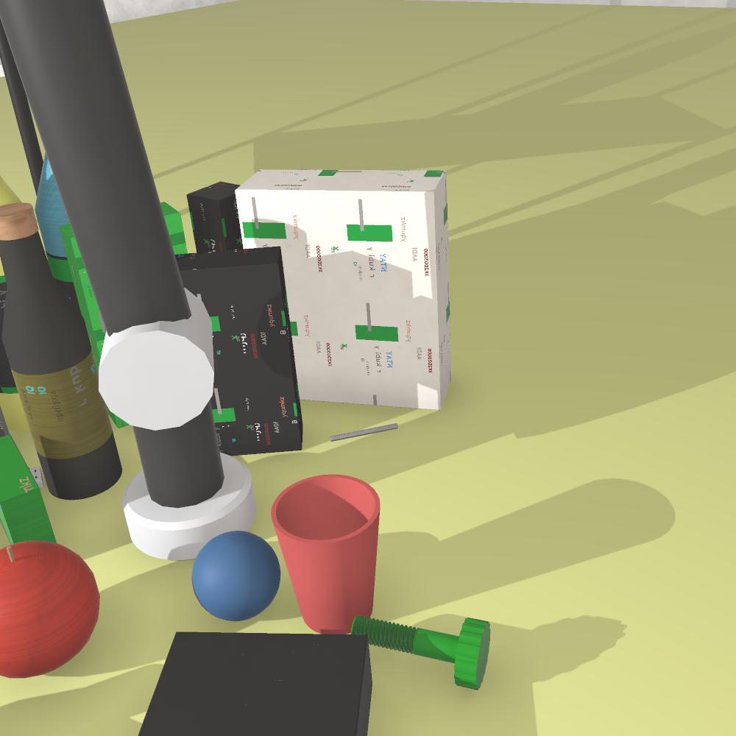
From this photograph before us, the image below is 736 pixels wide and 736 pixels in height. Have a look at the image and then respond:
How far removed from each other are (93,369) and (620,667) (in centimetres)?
42.9

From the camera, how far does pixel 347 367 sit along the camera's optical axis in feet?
2.515

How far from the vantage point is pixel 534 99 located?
5.904 feet

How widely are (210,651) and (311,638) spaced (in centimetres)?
5.7

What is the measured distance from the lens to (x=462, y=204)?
1246 millimetres

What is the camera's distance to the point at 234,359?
2.230 feet

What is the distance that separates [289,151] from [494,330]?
811mm

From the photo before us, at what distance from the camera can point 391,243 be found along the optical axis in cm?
69.7

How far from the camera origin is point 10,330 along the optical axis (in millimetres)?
621

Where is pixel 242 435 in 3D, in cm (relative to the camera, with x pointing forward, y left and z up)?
(71.5, 10.4, -5.6)

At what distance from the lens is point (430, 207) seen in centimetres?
67.4

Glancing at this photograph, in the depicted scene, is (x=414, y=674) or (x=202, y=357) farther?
(x=202, y=357)

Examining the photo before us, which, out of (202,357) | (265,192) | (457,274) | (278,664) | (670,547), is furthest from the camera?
(457,274)

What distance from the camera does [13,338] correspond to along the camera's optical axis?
62.1cm

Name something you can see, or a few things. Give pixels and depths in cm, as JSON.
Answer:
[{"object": "bolt", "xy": [435, 645], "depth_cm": 49.8}]

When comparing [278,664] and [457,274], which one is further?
[457,274]

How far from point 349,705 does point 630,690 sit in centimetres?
16.7

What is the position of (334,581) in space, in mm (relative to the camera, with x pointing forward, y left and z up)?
(512, 20, -127)
